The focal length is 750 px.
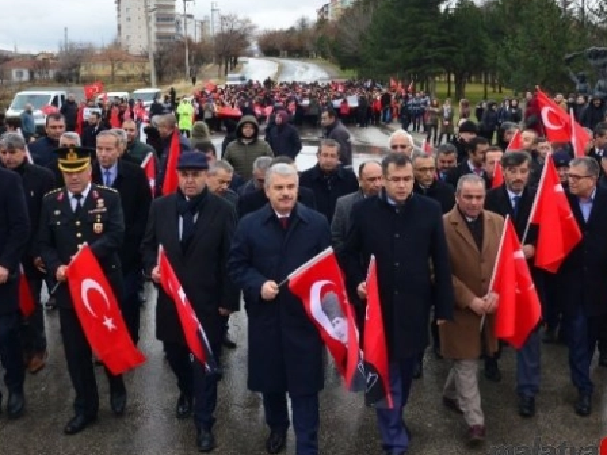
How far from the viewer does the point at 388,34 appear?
5154cm

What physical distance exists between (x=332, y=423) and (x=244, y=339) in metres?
2.14

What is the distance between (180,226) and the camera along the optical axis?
16.7 ft

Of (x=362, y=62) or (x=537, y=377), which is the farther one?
(x=362, y=62)

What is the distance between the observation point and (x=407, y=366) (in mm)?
4874

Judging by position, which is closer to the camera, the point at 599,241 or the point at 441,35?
the point at 599,241

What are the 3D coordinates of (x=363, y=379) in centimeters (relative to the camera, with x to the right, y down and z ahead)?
(36, 91, 448)

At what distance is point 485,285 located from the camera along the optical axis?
5108 mm

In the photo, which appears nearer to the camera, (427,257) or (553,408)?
(427,257)

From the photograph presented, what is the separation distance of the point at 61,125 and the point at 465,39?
43700 millimetres

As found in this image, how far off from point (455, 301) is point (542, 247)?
98 centimetres

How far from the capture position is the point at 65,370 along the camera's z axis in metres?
6.50

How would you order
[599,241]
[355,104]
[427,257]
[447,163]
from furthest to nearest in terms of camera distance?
[355,104] > [447,163] > [599,241] > [427,257]

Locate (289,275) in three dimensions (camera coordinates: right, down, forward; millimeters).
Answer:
(-84, 285, 4445)

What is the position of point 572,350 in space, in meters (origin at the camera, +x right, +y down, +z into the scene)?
(2.00, 0.91, 5.60)

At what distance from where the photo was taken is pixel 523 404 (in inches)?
217

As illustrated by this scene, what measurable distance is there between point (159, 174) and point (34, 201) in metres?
2.68

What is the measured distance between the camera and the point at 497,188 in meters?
6.04

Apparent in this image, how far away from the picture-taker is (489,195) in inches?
238

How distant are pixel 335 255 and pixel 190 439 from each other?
1.68 m

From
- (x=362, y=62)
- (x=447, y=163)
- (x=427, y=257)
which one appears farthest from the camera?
(x=362, y=62)

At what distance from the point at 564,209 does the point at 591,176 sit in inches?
12.0

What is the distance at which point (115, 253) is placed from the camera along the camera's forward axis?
5.55m
